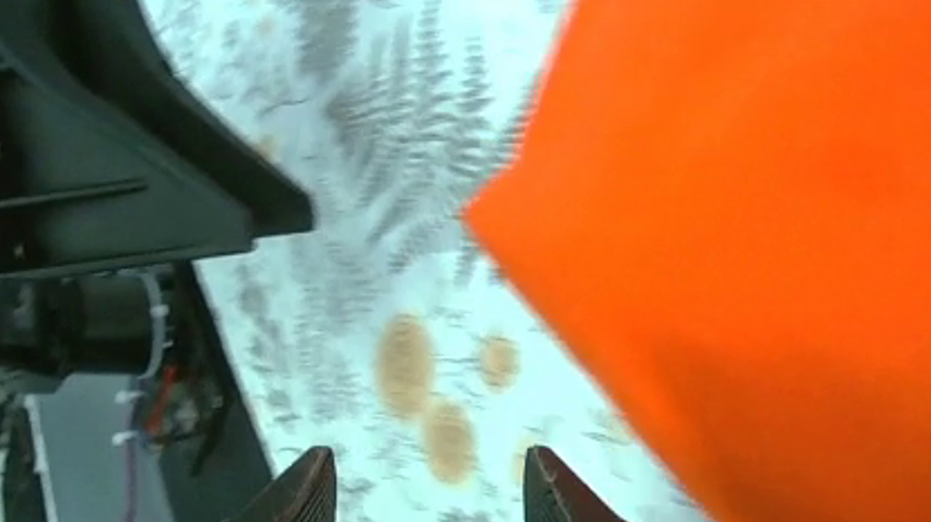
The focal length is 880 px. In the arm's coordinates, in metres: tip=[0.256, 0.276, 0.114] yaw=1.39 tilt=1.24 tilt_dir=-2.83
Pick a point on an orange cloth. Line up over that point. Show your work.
Orange cloth: at (822, 200)
Where the gripper would land: (692, 461)
Offset right in the picture ≈ 0.035 m
Offset up in the picture ≈ 0.048 m
Picture right, in the arm's axes = (cos(yaw), sin(yaw)) = (cos(1.39), sin(1.39)) = (0.180, 0.984)
Picture up, in the arm's axes = (-sin(yaw), cos(yaw)) = (-0.984, 0.180)
Move = offset right × picture right + offset up × picture up = 0.035 × (0.180, 0.984) + 0.048 × (-0.984, 0.180) = (-0.041, 0.043) m
Target = tip + move = (0.256, 0.276) + (-0.041, 0.043) = (0.215, 0.319) m
Distance to move = √((-0.041)² + 0.043²) = 0.059 m
Lined up before the move (within 0.02 m)? 0.059 ≥ 0.02, so no
